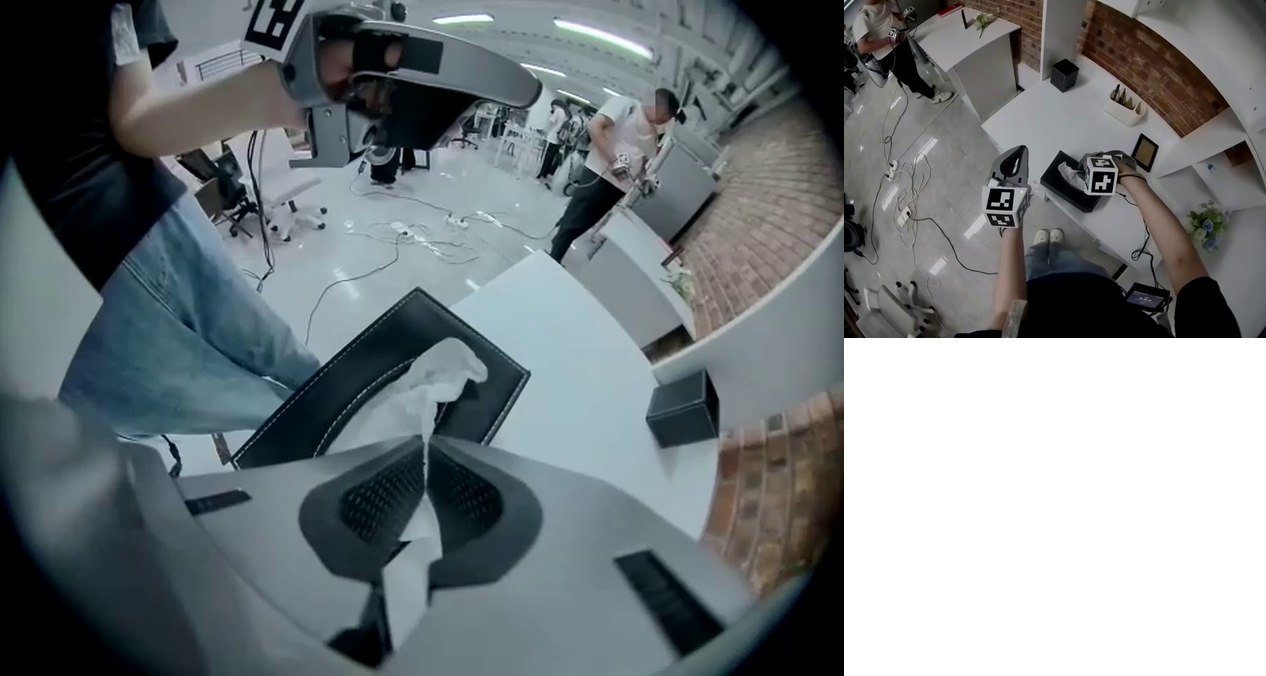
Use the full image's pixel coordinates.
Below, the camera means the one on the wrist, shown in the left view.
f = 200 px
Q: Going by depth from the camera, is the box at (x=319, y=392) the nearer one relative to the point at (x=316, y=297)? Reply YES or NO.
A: YES
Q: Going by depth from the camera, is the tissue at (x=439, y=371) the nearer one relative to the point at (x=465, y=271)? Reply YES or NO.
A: YES
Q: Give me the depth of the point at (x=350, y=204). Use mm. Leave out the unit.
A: 1544
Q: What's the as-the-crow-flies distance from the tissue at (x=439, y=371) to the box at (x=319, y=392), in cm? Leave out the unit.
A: 9.6
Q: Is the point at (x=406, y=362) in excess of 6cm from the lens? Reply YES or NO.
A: YES
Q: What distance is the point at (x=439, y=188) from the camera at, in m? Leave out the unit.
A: 1.764
